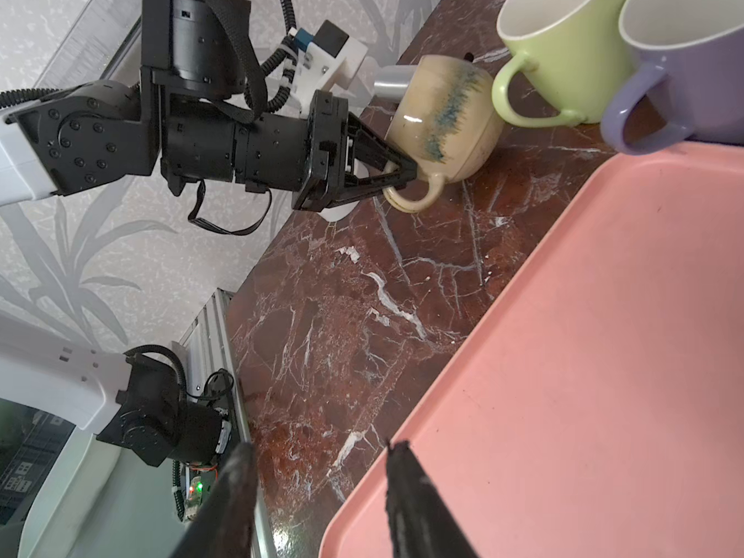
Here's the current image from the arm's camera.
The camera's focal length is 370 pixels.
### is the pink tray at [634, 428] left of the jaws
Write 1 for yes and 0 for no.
0

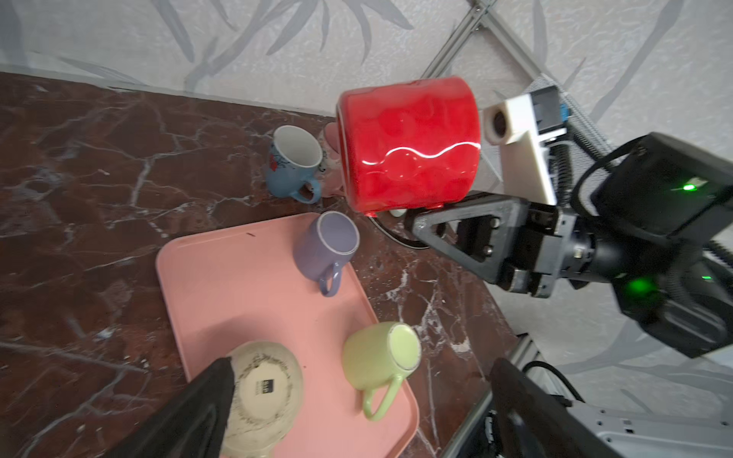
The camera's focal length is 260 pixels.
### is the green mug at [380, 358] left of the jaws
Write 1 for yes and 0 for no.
0

